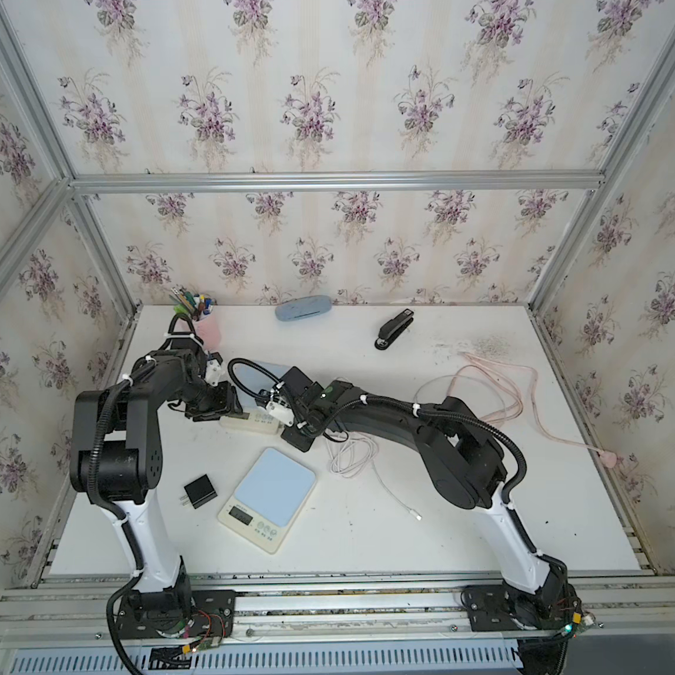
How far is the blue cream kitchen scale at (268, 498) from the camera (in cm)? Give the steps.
Edge pixels: (239, 482), (298, 515)
True size ≈ 13.6 cm
Size in the image = √((298 - 239)² + (515 - 482)²) = 68 px
Focal length ≈ 430 px
Depth = focal length × true size / size in the image = 430 × 13.6 / 68 = 86.0 cm
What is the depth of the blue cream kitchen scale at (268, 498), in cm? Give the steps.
Edge pixels: (244, 539), (291, 457)
True size ≈ 17.8 cm
Size in the image = √((291 - 244)² + (539 - 457)²) = 95 px
Depth = focal length × true size / size in the image = 430 × 17.8 / 95 = 80.6 cm
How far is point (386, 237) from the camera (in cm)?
110.8
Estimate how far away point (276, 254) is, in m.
1.139
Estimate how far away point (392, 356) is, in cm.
112.1
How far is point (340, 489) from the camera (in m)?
0.888
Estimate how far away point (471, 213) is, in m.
1.060
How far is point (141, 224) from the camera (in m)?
1.058
